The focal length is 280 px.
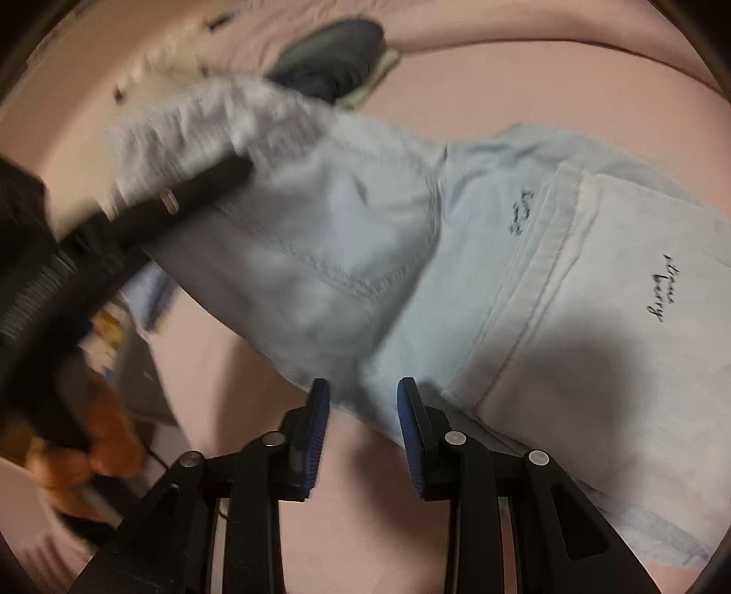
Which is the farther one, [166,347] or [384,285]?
[166,347]

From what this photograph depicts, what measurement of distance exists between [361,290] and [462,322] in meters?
0.052

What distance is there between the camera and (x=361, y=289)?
0.461ft

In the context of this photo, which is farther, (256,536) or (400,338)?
(400,338)

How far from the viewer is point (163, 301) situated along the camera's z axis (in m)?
0.382

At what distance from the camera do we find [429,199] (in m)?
0.156

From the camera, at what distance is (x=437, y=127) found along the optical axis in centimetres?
20.3

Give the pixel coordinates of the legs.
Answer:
[571,297]

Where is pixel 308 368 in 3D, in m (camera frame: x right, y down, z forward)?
(-0.027, 0.030, 0.137)

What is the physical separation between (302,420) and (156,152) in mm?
148

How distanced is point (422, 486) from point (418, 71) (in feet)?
1.446

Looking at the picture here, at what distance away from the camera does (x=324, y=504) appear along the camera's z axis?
0.128 meters

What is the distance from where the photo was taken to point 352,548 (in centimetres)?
10.8

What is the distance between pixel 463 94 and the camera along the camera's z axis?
0.208 m

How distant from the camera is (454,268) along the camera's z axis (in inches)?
5.38

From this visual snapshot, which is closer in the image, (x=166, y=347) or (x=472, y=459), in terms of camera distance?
(x=472, y=459)

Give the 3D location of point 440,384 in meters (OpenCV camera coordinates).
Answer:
(0.036, 0.034, 0.121)

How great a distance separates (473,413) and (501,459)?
46 millimetres
